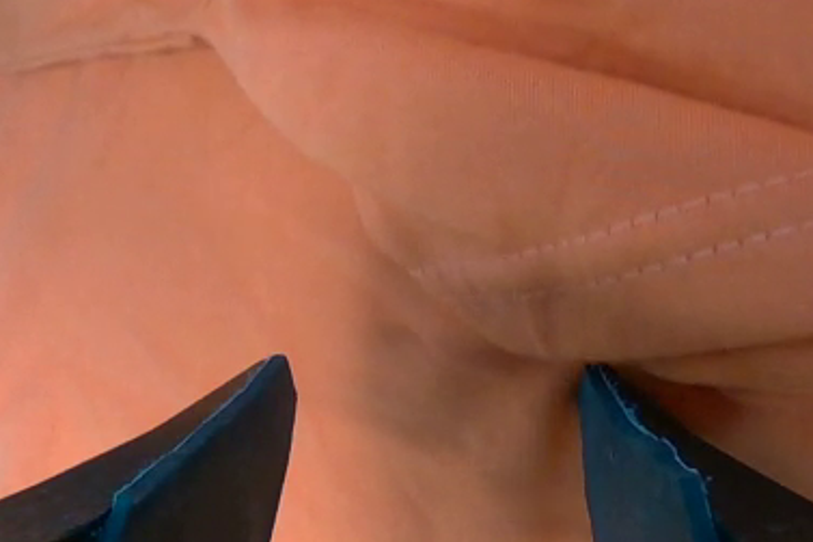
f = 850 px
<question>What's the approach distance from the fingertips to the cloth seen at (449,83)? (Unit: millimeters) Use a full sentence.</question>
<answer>Projected onto the approach axis, the distance from the fingertips to the cloth seen at (449,83) comes to 22 millimeters.</answer>
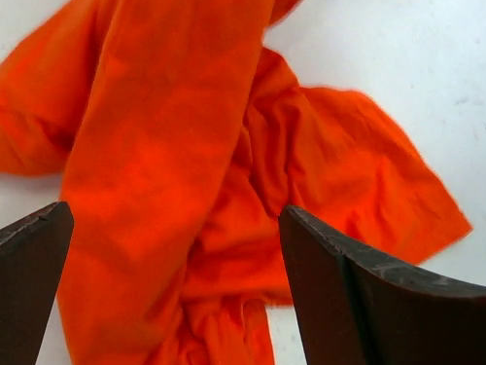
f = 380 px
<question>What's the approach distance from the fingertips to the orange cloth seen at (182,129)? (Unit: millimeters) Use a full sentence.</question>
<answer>Projected onto the approach axis, the distance from the fingertips to the orange cloth seen at (182,129) comes to 43 millimeters.</answer>
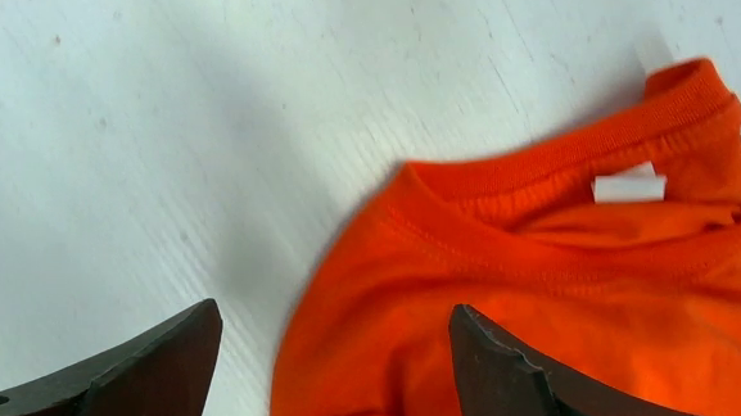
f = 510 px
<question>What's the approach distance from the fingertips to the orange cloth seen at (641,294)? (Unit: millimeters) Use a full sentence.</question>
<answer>Projected onto the approach axis, the distance from the fingertips to the orange cloth seen at (641,294) comes to 36 millimeters.</answer>
